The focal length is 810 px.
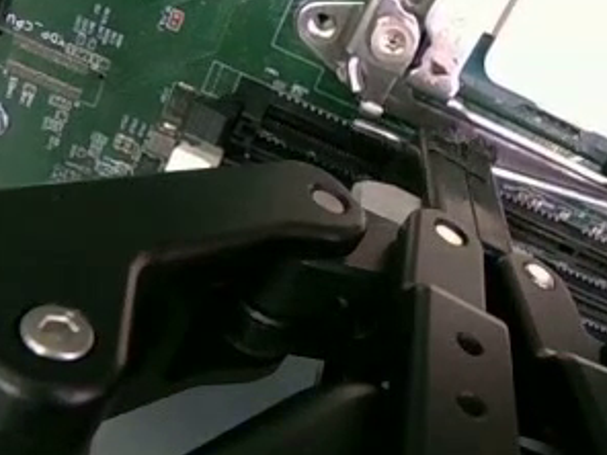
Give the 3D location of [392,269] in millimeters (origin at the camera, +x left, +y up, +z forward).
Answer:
(-12, -6, 111)

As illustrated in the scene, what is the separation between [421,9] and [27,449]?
0.333ft

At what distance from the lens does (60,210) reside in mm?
89

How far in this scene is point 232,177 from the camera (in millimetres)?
108

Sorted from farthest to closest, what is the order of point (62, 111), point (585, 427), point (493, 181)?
point (62, 111) → point (493, 181) → point (585, 427)

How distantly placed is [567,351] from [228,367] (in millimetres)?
45

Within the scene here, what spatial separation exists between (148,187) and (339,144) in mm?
68

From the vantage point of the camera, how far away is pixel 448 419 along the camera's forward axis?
7.7 cm

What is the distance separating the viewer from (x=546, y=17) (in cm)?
13.8

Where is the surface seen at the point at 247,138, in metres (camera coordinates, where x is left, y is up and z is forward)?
(0.010, 0.016, 0.148)

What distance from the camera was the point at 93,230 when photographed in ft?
0.29

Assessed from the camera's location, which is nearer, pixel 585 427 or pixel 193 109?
pixel 585 427

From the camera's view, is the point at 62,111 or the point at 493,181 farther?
the point at 62,111

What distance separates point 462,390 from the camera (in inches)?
3.25

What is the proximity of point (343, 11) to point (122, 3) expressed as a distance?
0.04 metres

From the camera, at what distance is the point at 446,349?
8.8cm

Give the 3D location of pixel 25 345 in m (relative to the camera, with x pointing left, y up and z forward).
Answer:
(0.023, -0.010, 0.071)

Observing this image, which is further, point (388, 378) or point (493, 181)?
point (493, 181)

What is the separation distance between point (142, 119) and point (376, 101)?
0.05 meters

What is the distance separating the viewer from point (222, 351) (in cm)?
10.9

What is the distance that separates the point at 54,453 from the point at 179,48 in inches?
3.95

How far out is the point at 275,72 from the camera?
6.18 inches

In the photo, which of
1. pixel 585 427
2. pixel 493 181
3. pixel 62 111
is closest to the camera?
pixel 585 427
